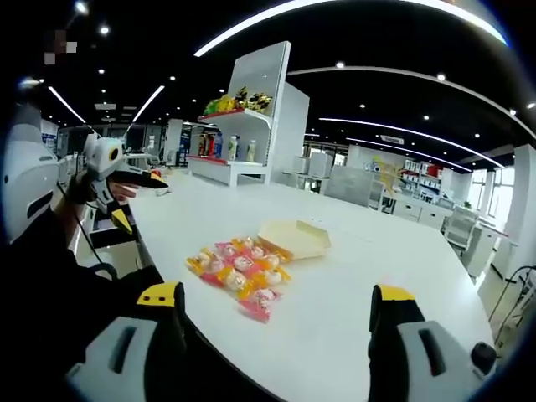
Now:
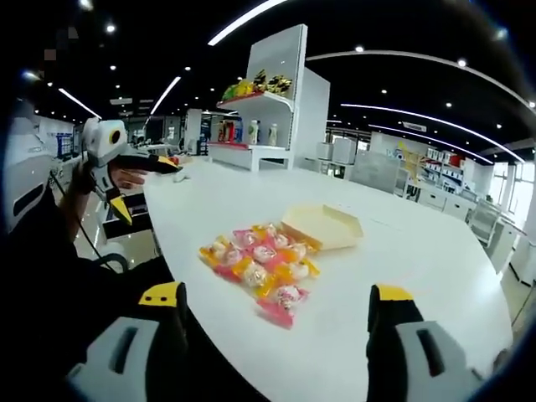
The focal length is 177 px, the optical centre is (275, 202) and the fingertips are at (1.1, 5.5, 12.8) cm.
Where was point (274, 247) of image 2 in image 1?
[251, 257]
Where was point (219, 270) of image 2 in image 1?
[205, 276]
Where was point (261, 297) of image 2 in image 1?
[242, 298]
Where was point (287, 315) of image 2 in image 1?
[264, 312]
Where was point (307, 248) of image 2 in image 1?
[280, 258]
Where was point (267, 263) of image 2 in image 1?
[246, 271]
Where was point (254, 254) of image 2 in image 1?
[234, 263]
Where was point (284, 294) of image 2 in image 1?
[261, 295]
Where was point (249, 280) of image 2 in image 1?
[232, 285]
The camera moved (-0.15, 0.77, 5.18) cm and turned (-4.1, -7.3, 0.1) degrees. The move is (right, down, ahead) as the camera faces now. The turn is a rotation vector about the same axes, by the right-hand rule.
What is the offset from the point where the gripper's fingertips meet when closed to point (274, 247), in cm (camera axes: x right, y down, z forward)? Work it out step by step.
Match in image 1: (251, 257)
Lens distortion: small
Corrected for the turn = (251, 257) rotated by (4.1, 7.3, -0.1) degrees = (274, 243)
Shift in y = 243 − 247 = -4 px, too small to triangulate
Estimated depth ≈ 31.8 cm
Right of the camera ≈ -0.3 cm
Down from the camera ≈ 8.3 cm
From the fingertips = (right, down, depth) − fingertips = (-0.3, 8.3, 31.8) − (1.1, 5.5, 12.8) = (-1.4, 2.8, 19.0) cm
Between the fingers? no
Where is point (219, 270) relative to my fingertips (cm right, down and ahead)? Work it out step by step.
Match in image 1: (205, 276)
Lens distortion: too large to triangulate
Estimated depth ≈ 26.0 cm
Right of the camera ≈ -9.0 cm
Down from the camera ≈ 10.9 cm
From the fingertips = (right, down, depth) − fingertips = (-9.0, 10.9, 26.0) − (1.1, 5.5, 12.8) = (-10.1, 5.4, 13.2) cm
Between the fingers? no
